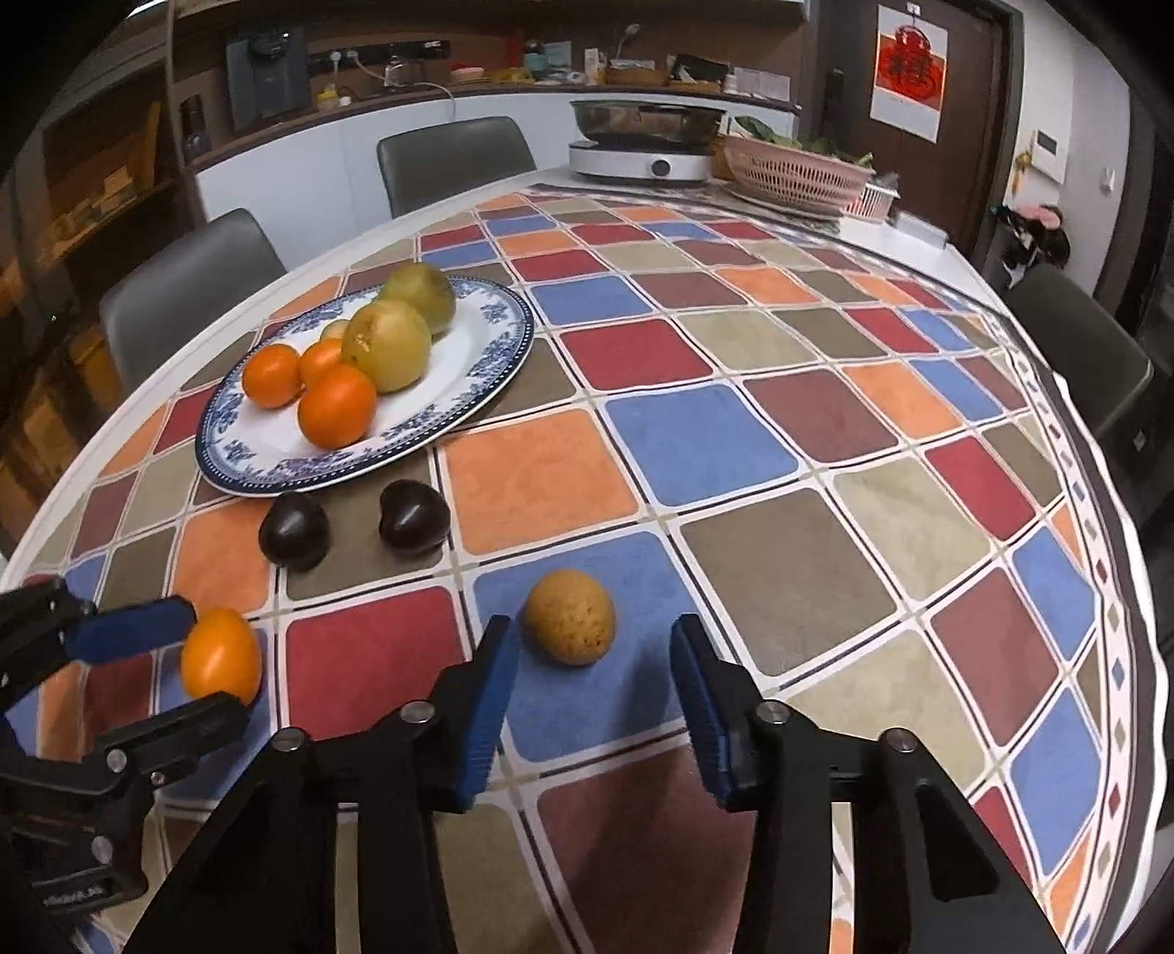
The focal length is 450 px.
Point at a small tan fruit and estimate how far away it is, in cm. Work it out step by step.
Pixel: (571, 616)
Opposite edges: (535, 584), (605, 654)
Size in the image = sqrt((605 - 535)^2 + (654 - 584)^2) = 99 px
True size ≈ 2.8 cm
Distance from the camera = focal length * true size / size in the image = 450 * 2.8 / 99 = 12.7 cm
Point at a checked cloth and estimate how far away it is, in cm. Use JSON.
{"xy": [807, 410], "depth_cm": 21.2}
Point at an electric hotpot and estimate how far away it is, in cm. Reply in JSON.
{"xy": [646, 139], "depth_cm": 52.3}
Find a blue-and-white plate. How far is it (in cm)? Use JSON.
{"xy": [469, 400], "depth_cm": 19.4}
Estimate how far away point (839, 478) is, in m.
0.18
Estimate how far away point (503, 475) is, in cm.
18.2
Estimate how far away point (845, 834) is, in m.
0.09
